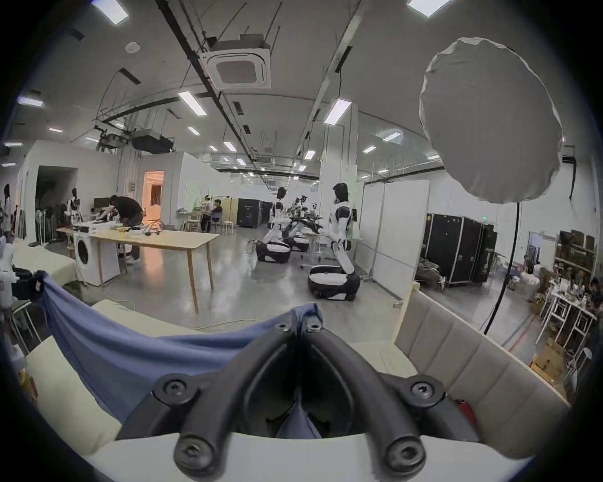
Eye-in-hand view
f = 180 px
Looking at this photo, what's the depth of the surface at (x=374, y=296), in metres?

Depth: 2.500 m.

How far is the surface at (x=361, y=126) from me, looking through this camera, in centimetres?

The surface at (x=361, y=126) sits about 566.1 cm away.

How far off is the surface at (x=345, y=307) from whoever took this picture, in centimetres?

The depth is 212.7 cm.

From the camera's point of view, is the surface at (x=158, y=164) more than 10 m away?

No

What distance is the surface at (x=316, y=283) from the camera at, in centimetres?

About 224.4 cm.

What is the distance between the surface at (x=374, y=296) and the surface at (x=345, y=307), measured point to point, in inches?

My estimate is 26.1 in.

